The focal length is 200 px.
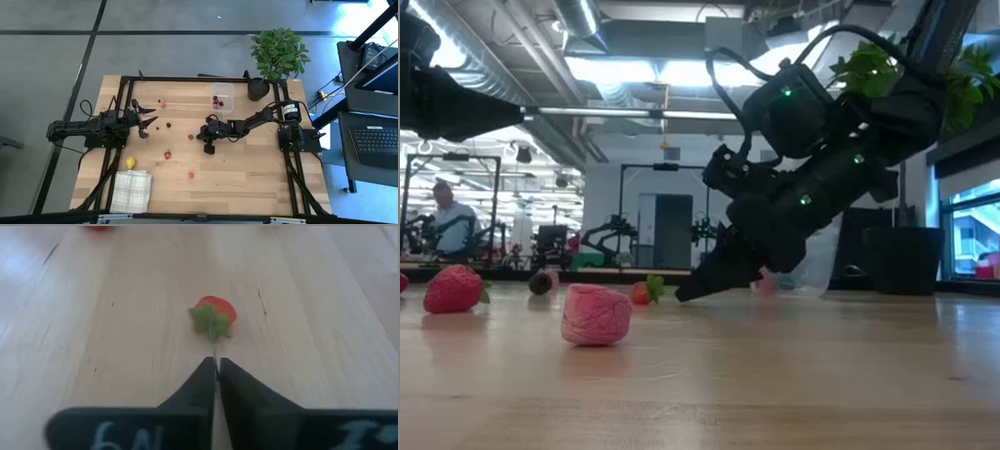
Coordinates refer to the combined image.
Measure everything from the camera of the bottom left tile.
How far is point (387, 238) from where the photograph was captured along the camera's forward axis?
17.0cm

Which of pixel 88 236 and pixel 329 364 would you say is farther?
pixel 88 236

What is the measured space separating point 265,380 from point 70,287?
0.146m

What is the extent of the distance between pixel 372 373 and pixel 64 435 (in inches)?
5.55

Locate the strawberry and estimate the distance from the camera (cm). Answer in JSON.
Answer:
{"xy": [213, 315], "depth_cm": 12.1}

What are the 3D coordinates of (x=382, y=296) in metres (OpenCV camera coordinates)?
(0.127, -0.028, 0.138)

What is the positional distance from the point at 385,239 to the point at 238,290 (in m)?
0.141

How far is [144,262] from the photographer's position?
157 millimetres

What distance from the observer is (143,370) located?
4.42 inches

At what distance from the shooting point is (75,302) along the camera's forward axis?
137 mm

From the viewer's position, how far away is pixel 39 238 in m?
0.173

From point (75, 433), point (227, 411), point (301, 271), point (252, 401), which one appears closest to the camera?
point (75, 433)

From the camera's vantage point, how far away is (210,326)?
123mm

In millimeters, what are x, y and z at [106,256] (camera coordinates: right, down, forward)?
(-74, -65, 161)

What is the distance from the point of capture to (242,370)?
8.9cm

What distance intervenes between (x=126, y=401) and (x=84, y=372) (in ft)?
0.100

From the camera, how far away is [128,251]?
6.45 inches

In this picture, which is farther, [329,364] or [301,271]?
[301,271]
